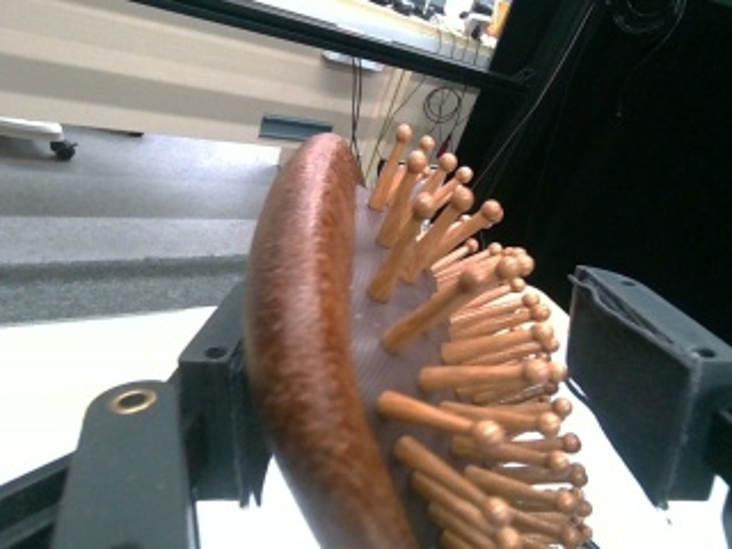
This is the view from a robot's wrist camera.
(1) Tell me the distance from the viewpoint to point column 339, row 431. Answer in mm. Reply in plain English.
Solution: The estimated depth of point column 339, row 431 from the camera is 62 mm.
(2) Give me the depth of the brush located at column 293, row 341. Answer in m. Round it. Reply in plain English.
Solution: The z-distance from the camera to the brush located at column 293, row 341 is 0.07 m.
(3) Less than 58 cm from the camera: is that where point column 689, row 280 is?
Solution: No
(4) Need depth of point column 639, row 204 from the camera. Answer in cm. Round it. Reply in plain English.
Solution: Looking through the camera, point column 639, row 204 is about 123 cm away.
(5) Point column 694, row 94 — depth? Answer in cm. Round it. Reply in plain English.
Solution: Point column 694, row 94 sits 110 cm from the camera.
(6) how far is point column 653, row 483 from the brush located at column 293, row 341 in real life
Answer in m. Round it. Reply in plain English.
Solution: Going straight from the brush located at column 293, row 341 to point column 653, row 483 covers 0.07 m.
